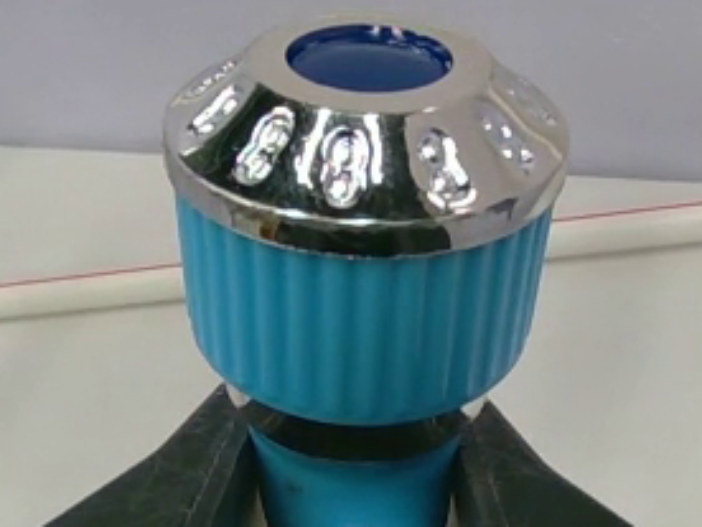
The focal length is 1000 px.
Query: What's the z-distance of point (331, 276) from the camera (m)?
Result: approximately 0.086 m
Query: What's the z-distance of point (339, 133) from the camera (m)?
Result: approximately 0.085 m
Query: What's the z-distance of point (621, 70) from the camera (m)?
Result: approximately 0.603 m
